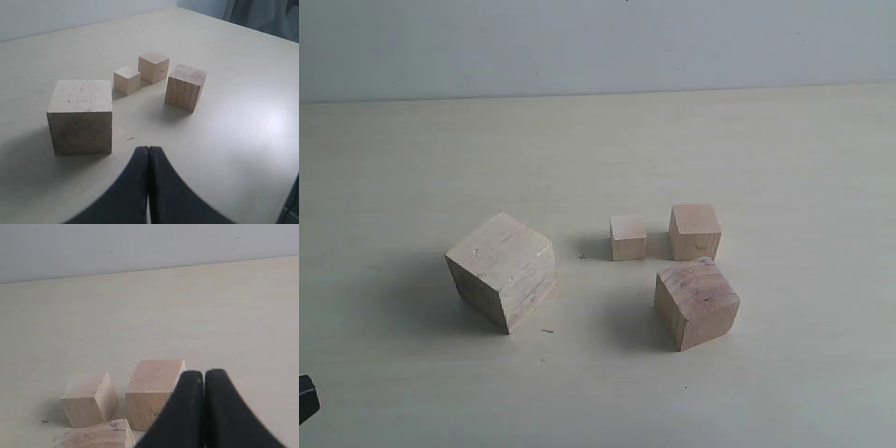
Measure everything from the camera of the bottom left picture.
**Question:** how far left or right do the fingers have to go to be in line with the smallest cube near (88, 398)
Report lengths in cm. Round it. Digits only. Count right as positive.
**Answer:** -11

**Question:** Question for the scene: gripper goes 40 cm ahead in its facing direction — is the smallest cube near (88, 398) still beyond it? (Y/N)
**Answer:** N.

